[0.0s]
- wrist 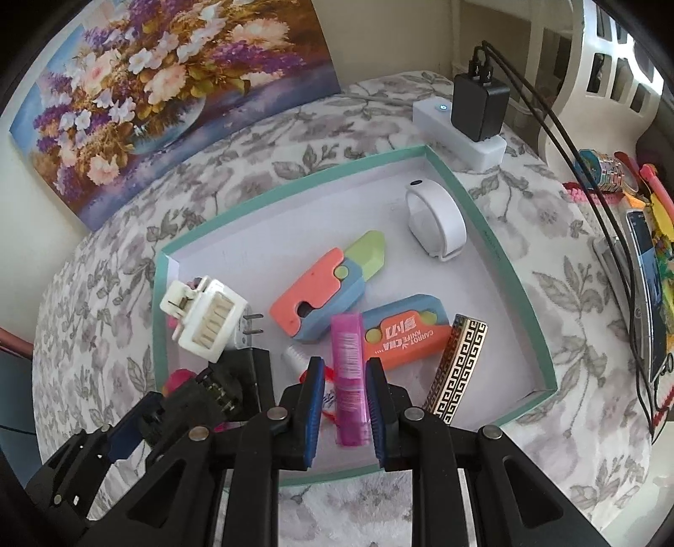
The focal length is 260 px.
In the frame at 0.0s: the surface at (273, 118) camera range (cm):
32.3
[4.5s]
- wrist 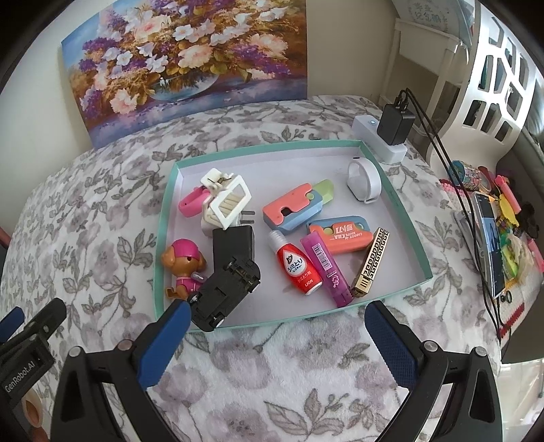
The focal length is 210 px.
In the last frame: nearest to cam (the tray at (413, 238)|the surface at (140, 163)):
tray at (413, 238)
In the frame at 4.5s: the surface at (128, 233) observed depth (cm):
25.1
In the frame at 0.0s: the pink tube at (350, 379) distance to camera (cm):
12.6
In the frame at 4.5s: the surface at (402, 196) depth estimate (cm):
27.3
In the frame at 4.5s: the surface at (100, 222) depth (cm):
26.3
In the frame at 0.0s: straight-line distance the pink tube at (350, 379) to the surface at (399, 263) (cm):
10.7
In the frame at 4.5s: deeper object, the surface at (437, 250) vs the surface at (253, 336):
surface at (437, 250)
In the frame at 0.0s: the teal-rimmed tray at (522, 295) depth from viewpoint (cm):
14.6
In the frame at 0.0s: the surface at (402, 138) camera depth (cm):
25.1
